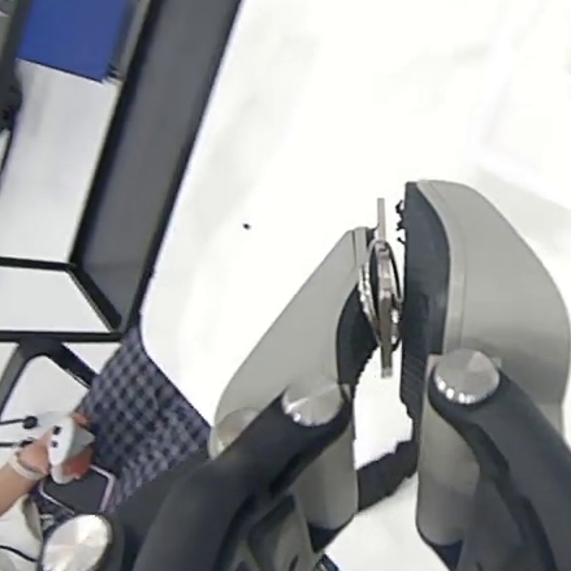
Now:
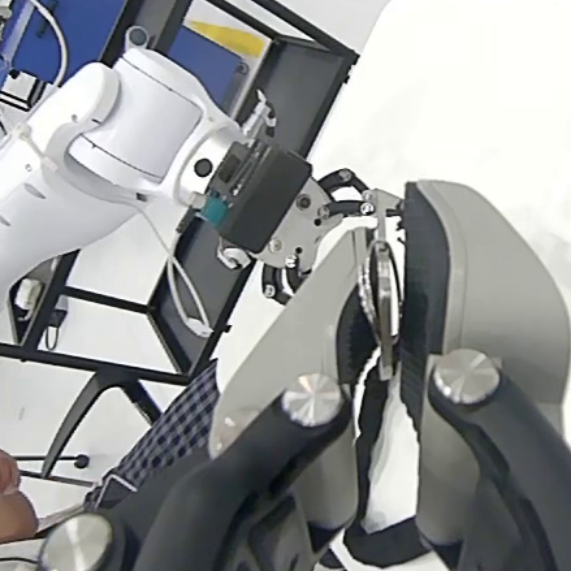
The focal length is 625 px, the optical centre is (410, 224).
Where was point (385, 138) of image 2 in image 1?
[293, 67]
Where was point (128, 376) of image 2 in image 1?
[52, 342]
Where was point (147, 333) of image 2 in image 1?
[71, 292]
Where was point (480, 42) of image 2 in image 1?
out of view
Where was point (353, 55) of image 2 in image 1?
out of view
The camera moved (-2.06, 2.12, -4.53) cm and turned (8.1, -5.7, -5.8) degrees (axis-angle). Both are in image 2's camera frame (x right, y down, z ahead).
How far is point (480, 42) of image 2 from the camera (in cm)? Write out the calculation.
Same point in image 1: out of view, so can't triangulate
Estimated depth: about 68.5 cm
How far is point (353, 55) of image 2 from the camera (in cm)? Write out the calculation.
Same point in image 1: out of view, so can't triangulate
Estimated depth: about 125.0 cm
